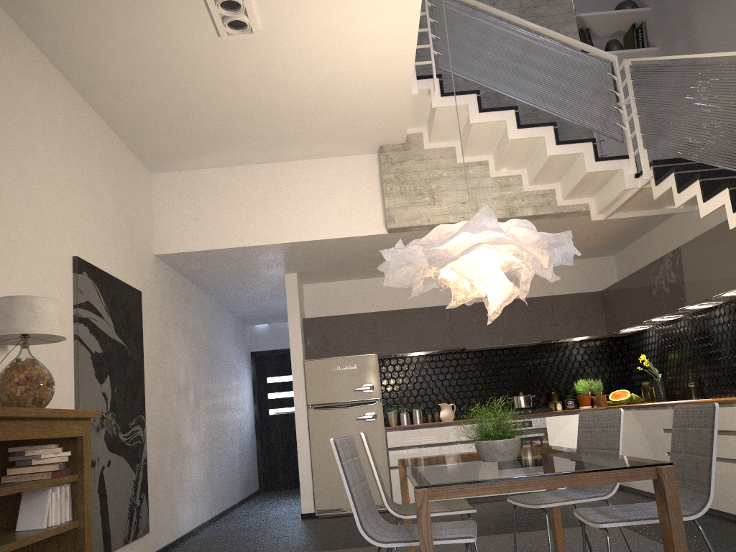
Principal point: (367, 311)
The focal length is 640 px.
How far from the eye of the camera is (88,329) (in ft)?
14.5

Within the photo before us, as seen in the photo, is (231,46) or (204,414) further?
(204,414)

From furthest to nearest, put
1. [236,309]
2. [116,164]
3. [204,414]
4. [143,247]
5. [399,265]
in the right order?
1. [236,309]
2. [204,414]
3. [143,247]
4. [116,164]
5. [399,265]

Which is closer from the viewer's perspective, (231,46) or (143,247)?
(231,46)

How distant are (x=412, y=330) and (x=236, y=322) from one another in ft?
11.0

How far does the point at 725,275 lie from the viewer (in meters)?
4.95

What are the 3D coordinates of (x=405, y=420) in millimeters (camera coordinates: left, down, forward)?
(-444, 1283, 7483)

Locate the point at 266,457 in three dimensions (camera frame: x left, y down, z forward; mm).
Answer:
(1664, 2396, 10411)

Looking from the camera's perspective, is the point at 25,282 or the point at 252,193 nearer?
the point at 25,282

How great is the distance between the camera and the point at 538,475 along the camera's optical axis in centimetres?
244

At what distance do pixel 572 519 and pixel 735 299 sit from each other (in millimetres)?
2336

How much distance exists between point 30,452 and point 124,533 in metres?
1.88

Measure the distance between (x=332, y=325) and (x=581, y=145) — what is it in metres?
3.53

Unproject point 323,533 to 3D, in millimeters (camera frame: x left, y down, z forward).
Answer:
(406, 2044, 5843)

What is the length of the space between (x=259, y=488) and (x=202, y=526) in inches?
138

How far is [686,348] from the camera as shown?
6.34 m

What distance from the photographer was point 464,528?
291 cm

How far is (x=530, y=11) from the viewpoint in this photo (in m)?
6.29

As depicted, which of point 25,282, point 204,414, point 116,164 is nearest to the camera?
point 25,282

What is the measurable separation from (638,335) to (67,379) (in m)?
6.09

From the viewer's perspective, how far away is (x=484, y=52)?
5247mm

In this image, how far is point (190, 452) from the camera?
667cm

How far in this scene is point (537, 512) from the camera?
5932 millimetres
